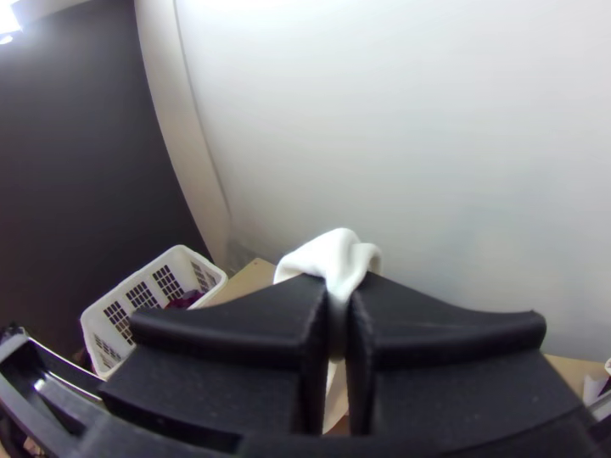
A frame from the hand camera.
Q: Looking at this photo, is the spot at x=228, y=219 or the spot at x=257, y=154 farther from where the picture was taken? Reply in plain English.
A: Checking the spot at x=228, y=219 against the spot at x=257, y=154, the farther from the camera turns out to be the spot at x=228, y=219.
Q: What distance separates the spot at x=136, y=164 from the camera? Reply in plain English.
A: Seen from the camera, the spot at x=136, y=164 lies at a depth of 1411 mm.
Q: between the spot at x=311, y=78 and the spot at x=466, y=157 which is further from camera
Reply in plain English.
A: Seen from the camera, of the spot at x=311, y=78 and the spot at x=466, y=157 the further one is the spot at x=311, y=78.
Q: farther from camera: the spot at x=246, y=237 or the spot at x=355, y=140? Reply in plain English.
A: Looking at the spot at x=246, y=237 and the spot at x=355, y=140, the one further back is the spot at x=246, y=237.
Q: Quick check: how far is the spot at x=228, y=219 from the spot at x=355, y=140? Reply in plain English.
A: The segment joining the spot at x=228, y=219 and the spot at x=355, y=140 has a length of 857 mm.
